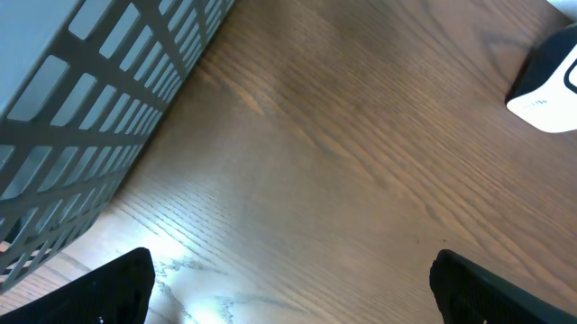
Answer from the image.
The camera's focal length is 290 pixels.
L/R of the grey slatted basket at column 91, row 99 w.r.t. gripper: Left
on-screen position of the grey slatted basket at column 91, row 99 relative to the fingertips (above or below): Above
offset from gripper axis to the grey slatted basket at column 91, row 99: Left by 10 cm, then up by 4 cm
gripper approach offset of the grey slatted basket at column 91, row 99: 7 cm
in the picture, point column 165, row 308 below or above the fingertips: Below
